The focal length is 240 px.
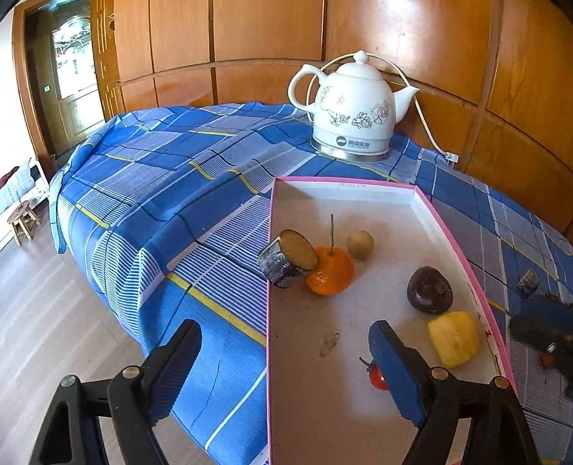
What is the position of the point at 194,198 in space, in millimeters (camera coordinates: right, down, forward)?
(-102, -39, 257)

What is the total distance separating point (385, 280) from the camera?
0.680ft

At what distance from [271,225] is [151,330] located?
0.14 metres

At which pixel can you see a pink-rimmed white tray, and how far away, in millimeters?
[370,185], 286 millimeters

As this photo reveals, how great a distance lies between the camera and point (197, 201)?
0.26 metres

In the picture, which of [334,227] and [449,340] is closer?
[449,340]

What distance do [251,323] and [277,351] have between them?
3.0 centimetres

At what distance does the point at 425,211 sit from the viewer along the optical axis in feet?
0.87

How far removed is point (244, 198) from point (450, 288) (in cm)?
25.1

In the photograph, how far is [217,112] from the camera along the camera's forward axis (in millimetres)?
644

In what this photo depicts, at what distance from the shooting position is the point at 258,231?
10.08 inches

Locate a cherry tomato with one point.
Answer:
[376,378]

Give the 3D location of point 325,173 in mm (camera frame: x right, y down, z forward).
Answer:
(58, -89, 354)

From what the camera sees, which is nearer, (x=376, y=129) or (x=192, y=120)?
(x=376, y=129)

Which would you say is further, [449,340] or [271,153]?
[271,153]

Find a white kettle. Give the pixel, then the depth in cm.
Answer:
(352, 110), 34.6 cm

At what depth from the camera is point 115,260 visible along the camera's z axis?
222 millimetres

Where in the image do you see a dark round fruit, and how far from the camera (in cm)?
(430, 290), 17.1 cm

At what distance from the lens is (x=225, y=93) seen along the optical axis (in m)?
0.69

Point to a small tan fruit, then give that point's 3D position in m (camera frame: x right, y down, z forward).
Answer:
(360,245), at (0.067, 0.011, 0.215)

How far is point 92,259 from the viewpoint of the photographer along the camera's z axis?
0.788ft

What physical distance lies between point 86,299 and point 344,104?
1118 millimetres
